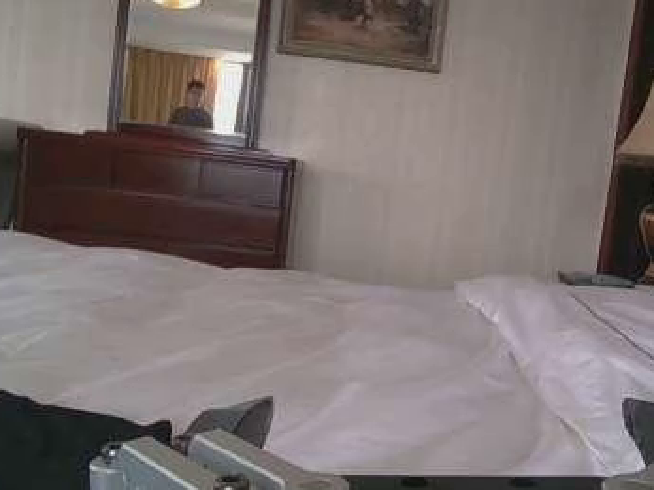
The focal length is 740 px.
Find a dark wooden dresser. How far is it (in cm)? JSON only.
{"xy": [187, 198], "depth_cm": 317.4}
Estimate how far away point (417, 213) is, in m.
3.759
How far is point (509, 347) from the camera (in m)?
1.166
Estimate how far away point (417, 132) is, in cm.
371.9
